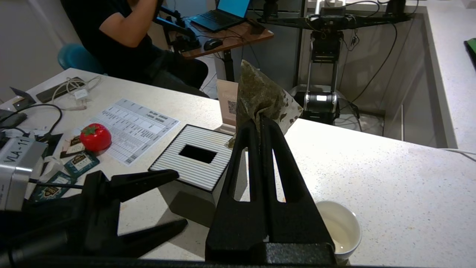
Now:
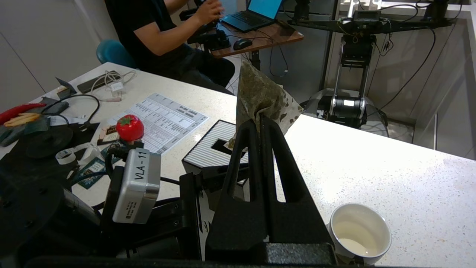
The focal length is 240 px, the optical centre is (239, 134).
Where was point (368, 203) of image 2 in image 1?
[341, 198]
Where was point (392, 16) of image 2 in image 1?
[356, 12]
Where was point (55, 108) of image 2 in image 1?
[10, 120]
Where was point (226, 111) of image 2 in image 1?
[197, 114]
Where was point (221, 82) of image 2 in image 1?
[194, 84]
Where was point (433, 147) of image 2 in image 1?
[401, 136]
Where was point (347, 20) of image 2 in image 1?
[315, 17]
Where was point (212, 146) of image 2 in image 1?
[179, 153]
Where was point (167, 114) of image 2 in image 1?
[136, 120]
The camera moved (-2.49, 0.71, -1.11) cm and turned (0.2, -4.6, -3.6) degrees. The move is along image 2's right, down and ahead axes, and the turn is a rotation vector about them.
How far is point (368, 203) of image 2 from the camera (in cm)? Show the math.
Match in image 1: (341, 198)
Lens distortion: small
Without the rotation = (341, 198) rotated by (-0.2, 4.6, 3.6) degrees = (360, 208)
Parallax in x = 360 − 368 = -8 px, too small to triangulate
Estimated depth ≈ 51.1 cm
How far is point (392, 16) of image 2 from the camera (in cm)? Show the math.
Match in image 1: (356, 12)
Lens distortion: small
Without the rotation = (356, 12) rotated by (-0.2, 4.6, 3.6) degrees = (389, 16)
Parallax in x = 389 − 392 = -3 px, too small to triangulate
Estimated depth ≈ 124.8 cm
